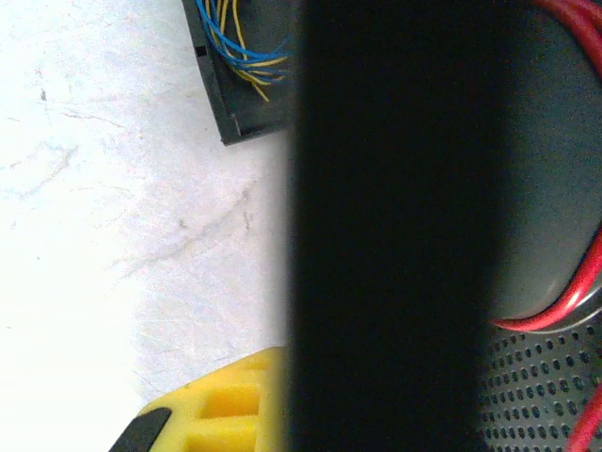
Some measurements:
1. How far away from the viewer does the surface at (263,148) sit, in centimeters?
Approx. 33.5cm
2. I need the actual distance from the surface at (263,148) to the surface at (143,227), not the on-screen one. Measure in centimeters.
Approx. 12.8cm
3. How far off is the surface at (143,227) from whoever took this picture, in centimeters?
Approx. 32.5cm
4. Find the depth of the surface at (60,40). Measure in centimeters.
Approx. 31.0cm
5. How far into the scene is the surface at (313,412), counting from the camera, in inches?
Approx. 2.5in
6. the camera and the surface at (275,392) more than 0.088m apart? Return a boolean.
False
